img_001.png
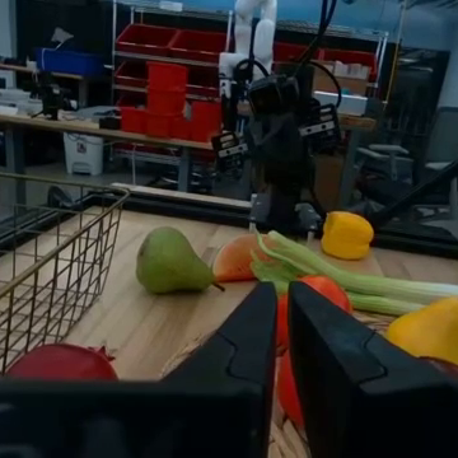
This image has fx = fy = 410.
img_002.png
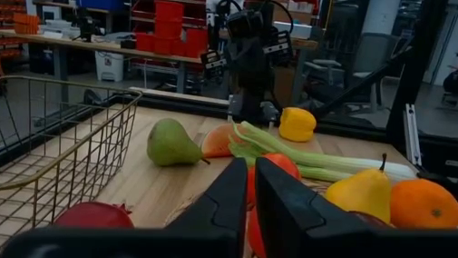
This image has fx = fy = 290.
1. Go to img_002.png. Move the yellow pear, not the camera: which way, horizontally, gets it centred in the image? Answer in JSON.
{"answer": "left"}
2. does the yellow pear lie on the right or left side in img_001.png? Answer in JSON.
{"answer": "right"}
